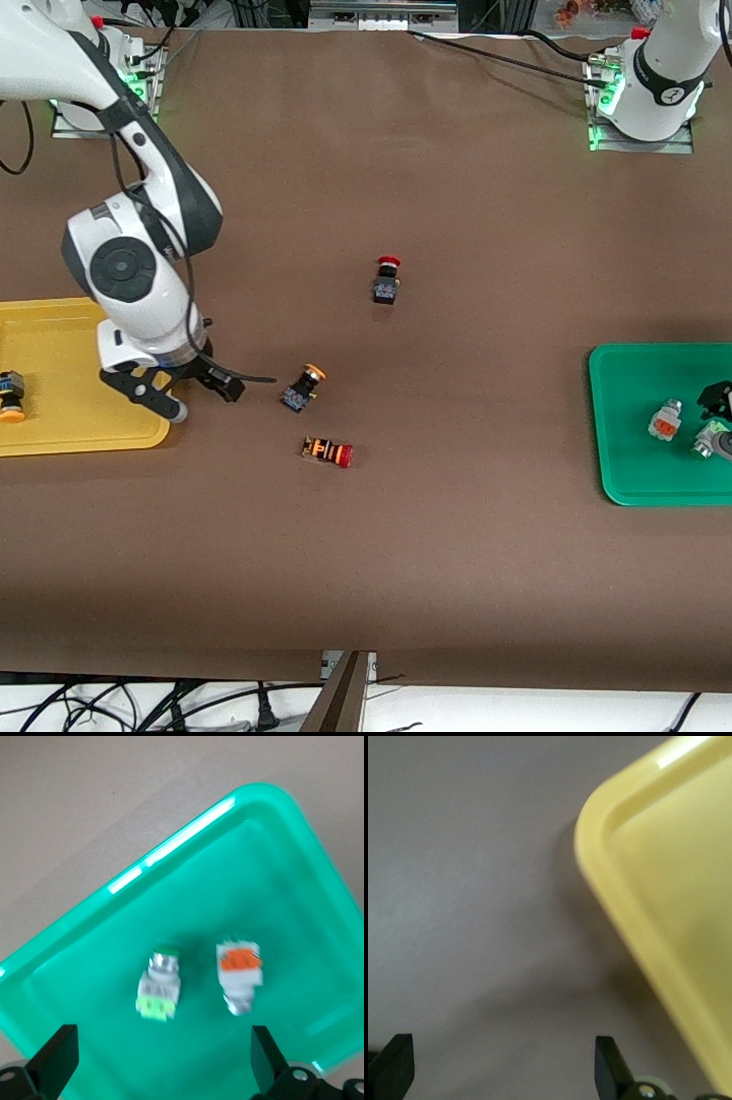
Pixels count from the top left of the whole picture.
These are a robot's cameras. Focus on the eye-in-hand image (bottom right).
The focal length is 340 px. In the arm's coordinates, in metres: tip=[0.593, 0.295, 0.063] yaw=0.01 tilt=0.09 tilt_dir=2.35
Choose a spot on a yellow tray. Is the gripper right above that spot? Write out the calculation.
Yellow tray: pixel (705, 904)
Going straight down, the gripper lands at: (519, 1007)
Error right in the image ~ 0.122 m
Error up in the image ~ 0.068 m
Image right, in the arm's axes = (cos(yaw), sin(yaw)) = (cos(0.01), sin(0.01)) = (1.000, 0.010)
Image up, in the arm's axes = (-sin(yaw), cos(yaw)) = (-0.010, 1.000)
Move = error right * image right + error up * image up = 0.122 * (1.000, 0.010) + 0.068 * (-0.010, 1.000) = (0.121, 0.069) m
Goal = tip + move = (0.593, 0.295) + (0.121, 0.069) = (0.714, 0.364) m
Distance to move = sqrt(0.121**2 + 0.069**2) = 0.139 m
Lined up (within 0.02 m)? 0.139 >= 0.02, so no
